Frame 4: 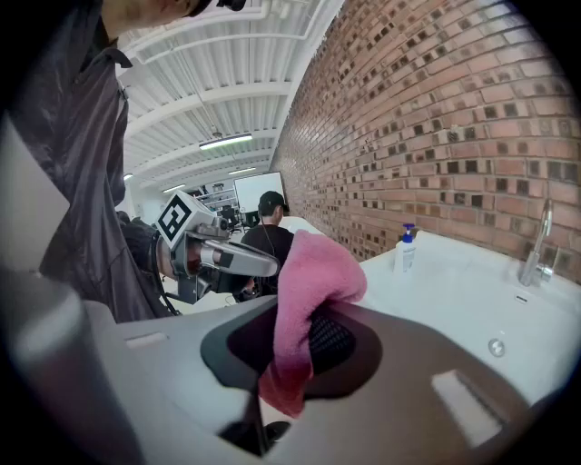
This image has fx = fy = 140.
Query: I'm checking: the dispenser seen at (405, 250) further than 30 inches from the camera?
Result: no
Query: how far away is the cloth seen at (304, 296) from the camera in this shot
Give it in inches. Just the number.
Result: 2.8
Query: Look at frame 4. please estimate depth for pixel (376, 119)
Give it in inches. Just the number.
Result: 23.4
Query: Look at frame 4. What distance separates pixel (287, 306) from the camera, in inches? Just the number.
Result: 2.8
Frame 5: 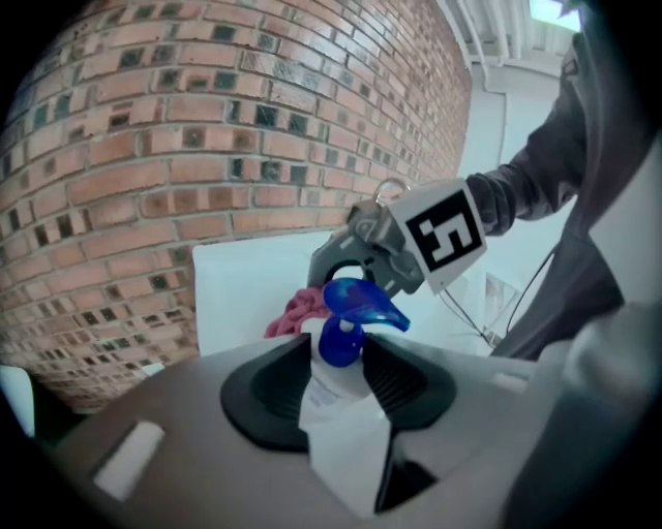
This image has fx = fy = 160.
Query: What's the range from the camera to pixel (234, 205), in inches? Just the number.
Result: 12.1
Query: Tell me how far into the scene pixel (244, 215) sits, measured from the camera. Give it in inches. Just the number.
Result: 13.2
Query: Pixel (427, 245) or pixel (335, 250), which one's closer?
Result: pixel (427, 245)
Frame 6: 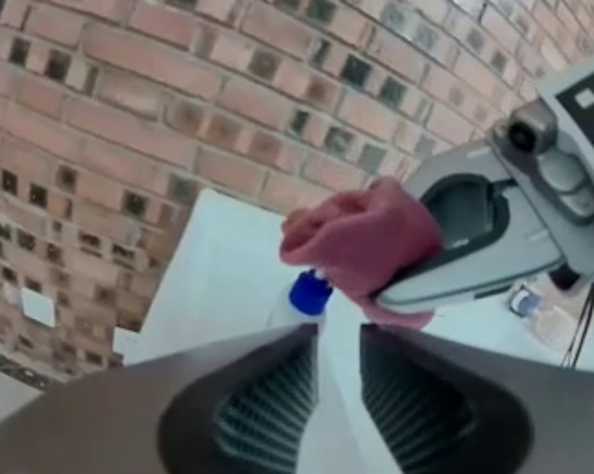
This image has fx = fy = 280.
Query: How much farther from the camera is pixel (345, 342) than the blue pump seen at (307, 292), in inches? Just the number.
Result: 6.5
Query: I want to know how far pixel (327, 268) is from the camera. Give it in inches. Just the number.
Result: 5.4
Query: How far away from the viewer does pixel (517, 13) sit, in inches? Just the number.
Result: 14.3
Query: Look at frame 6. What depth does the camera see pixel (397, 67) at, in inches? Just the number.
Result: 16.2
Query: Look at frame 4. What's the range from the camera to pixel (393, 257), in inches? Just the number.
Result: 18.3
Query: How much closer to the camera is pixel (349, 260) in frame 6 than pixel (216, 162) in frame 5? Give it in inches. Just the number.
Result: 4.3
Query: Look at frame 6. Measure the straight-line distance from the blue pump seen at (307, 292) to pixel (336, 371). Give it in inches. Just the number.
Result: 6.7
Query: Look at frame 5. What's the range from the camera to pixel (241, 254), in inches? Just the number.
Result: 13.4
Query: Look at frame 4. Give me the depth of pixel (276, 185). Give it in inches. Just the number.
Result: 147.4
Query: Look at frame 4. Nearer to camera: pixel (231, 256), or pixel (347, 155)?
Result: pixel (231, 256)
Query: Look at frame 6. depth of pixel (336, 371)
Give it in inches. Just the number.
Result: 12.8
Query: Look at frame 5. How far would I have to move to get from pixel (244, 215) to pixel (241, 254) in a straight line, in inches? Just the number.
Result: 3.7
